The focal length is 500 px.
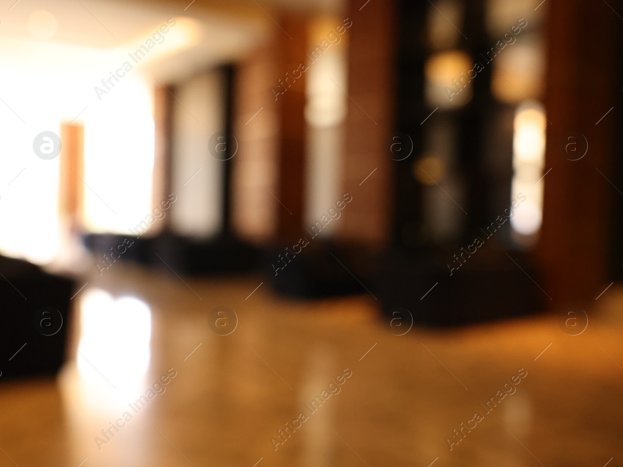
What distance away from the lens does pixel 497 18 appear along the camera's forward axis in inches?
233

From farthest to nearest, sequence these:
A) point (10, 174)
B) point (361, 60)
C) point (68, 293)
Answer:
point (10, 174) → point (361, 60) → point (68, 293)

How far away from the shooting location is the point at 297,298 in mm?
6418

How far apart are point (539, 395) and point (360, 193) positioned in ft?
14.1

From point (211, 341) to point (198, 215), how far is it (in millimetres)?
7162

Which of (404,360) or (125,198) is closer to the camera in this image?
(404,360)

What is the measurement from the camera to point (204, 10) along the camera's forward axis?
8.01 m

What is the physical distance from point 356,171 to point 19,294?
4.92 metres

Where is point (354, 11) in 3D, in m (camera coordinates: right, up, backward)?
(0.63, 3.23, -7.33)

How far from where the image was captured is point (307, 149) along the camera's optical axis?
29.8 ft

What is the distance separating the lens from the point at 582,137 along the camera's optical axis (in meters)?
5.51

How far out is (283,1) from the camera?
25.3 feet

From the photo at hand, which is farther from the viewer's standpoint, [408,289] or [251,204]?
[251,204]

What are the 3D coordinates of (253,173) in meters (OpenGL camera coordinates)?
(-1.09, 1.14, -9.51)

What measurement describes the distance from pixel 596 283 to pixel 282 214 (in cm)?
501

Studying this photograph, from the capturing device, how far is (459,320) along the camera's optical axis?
4.91 m

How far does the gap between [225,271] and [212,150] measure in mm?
3622

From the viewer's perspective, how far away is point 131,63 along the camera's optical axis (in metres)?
10.5

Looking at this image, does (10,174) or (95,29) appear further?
(10,174)

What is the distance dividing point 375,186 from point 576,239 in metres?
2.55

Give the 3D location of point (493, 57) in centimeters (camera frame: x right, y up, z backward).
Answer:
(214, 207, -594)

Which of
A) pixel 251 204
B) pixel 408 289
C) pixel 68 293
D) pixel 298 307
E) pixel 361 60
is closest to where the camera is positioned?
pixel 68 293

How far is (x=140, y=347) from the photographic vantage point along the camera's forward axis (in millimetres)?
4176
